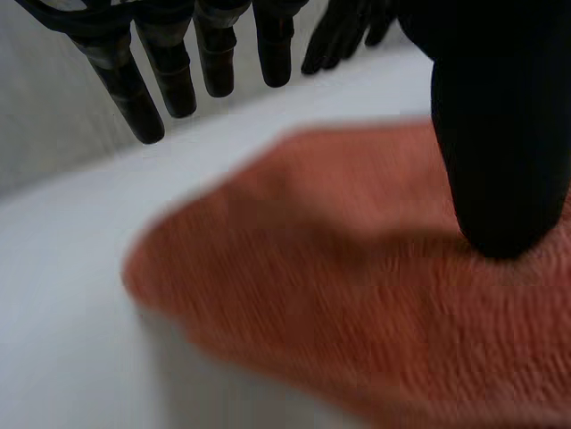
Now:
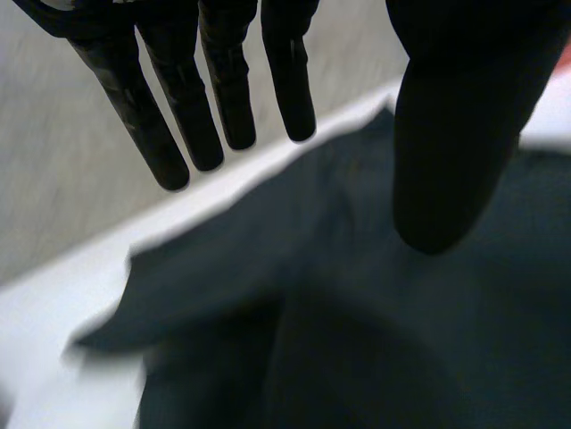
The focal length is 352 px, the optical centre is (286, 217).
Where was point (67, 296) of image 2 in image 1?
out of view
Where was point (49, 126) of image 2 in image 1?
out of view
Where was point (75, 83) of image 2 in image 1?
out of view
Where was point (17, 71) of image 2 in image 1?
out of view
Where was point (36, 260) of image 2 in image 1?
out of view
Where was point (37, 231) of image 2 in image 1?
out of view
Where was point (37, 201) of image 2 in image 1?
out of view
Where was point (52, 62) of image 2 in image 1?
out of view
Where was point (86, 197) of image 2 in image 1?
out of view
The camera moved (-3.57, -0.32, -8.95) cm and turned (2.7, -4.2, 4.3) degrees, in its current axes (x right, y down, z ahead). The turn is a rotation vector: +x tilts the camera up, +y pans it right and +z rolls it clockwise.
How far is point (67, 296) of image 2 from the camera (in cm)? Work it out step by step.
Match in image 1: out of view, so can't triangulate
Depth ~ 49.0 cm
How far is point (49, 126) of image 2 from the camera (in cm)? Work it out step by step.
Match in image 1: out of view, so can't triangulate
Depth ~ 57.0 cm
